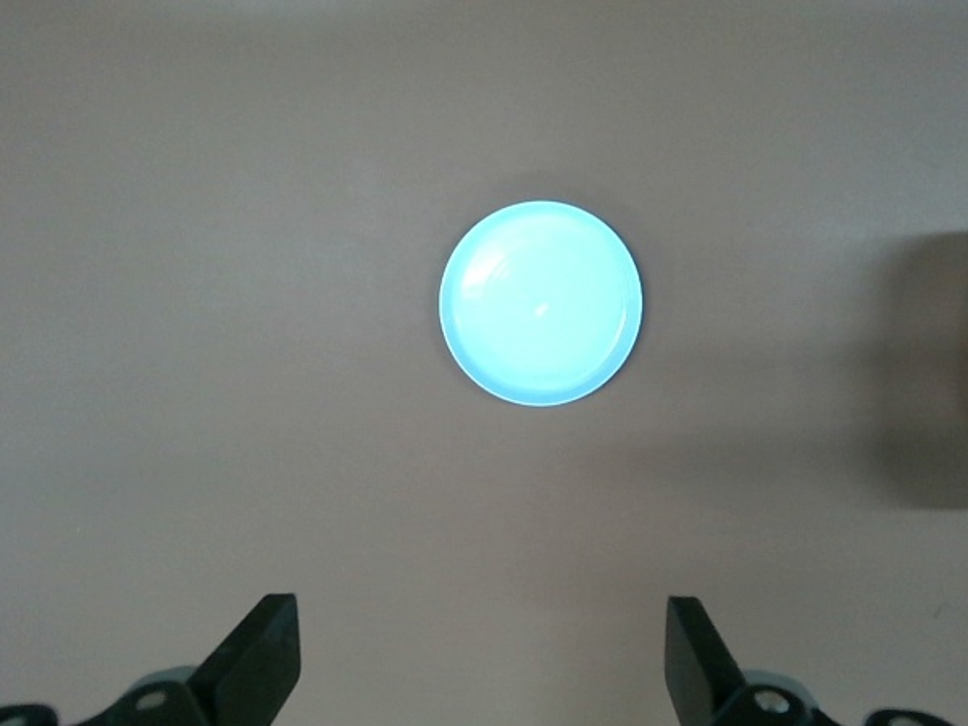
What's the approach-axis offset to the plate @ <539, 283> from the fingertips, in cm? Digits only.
43
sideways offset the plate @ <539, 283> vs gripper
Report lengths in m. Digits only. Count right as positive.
0.03
